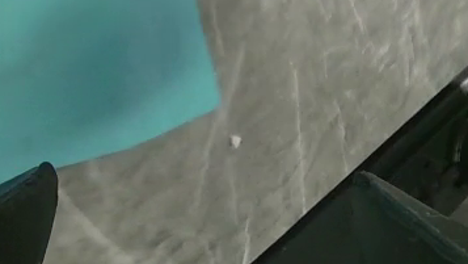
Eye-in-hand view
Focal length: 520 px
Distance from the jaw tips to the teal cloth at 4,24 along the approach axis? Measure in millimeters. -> 89 mm along the approach axis.
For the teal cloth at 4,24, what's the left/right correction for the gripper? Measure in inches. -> Roughly 3.5 in to the left for the teal cloth at 4,24.
